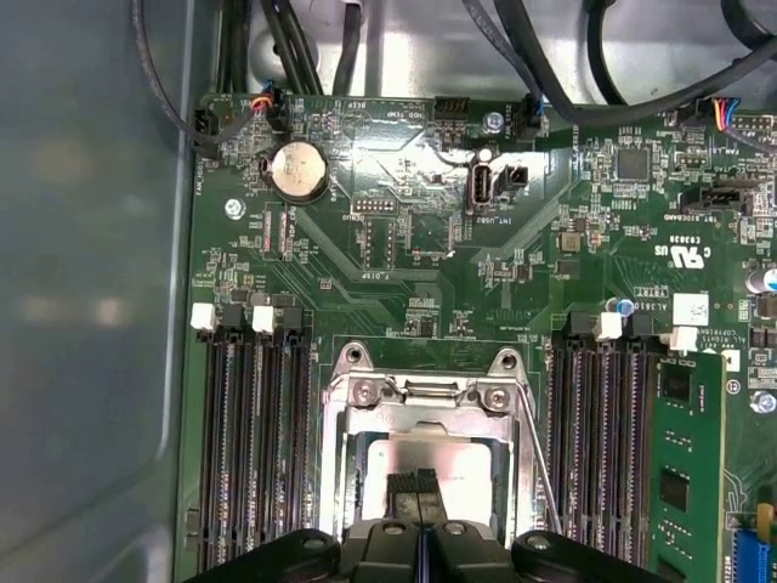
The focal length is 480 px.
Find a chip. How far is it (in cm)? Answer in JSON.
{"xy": [633, 160], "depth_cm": 17.6}
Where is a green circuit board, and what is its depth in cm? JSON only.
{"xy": [390, 264], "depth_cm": 17.7}
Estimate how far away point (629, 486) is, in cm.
16.8
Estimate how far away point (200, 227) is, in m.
0.178
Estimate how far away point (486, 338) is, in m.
0.175
